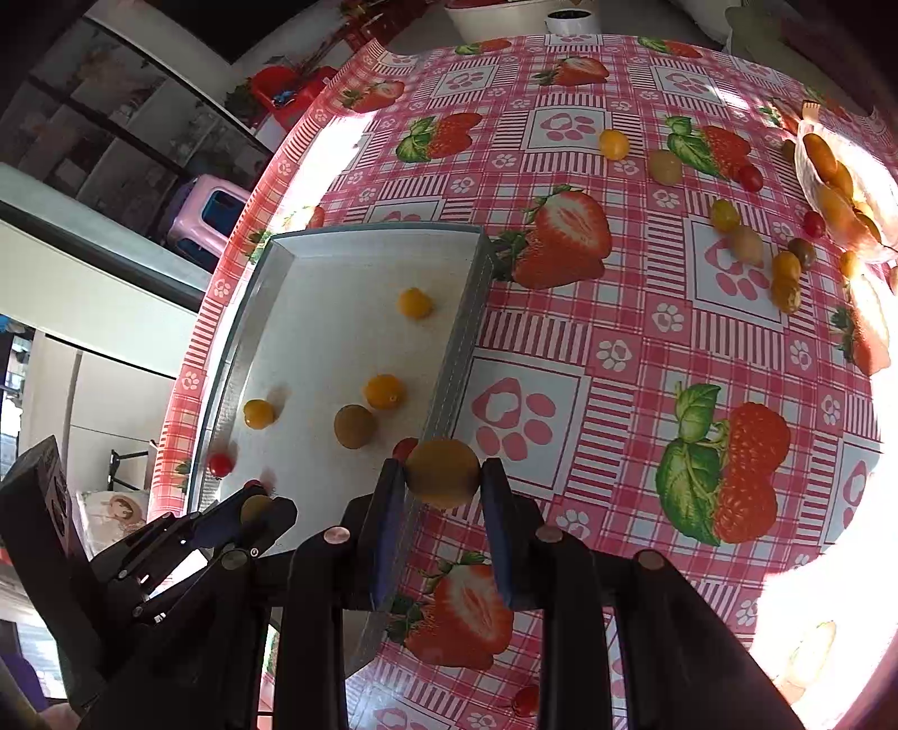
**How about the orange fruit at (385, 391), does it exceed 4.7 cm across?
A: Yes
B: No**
B

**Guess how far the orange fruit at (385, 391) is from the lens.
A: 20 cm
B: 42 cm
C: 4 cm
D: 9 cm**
A

